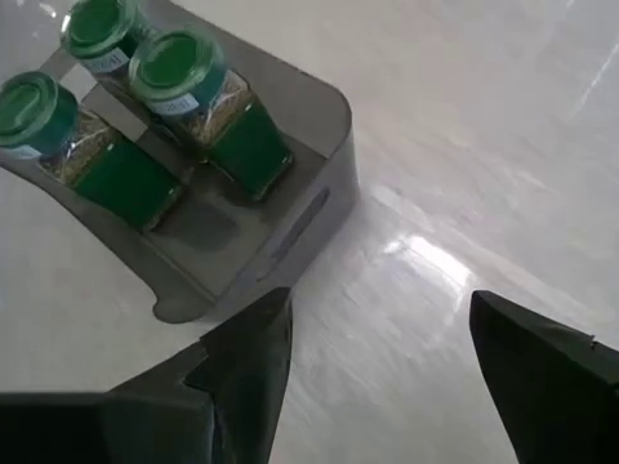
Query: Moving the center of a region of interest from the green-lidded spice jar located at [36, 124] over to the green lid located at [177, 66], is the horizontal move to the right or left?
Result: right
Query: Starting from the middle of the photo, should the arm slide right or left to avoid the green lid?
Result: right
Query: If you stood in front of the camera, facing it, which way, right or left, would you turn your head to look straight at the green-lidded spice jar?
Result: right
